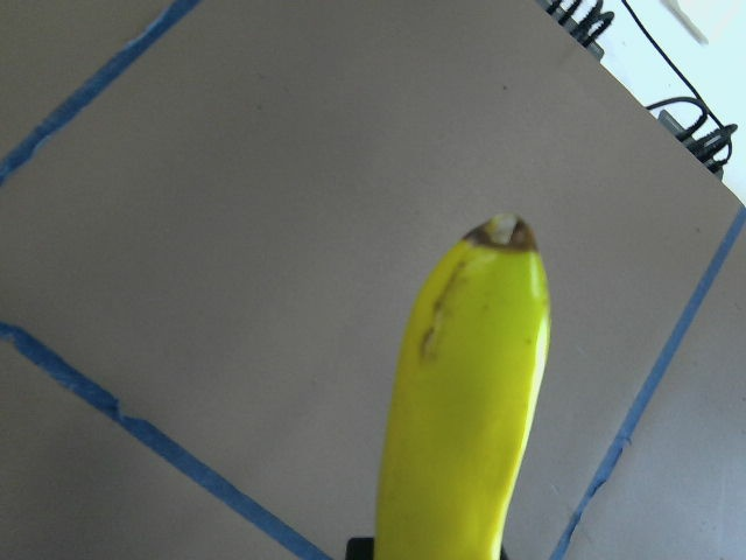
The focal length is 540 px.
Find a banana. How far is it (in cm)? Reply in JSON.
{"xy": [472, 358], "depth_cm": 11.6}
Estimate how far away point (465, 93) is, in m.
0.38
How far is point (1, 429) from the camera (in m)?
0.27
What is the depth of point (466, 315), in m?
0.12
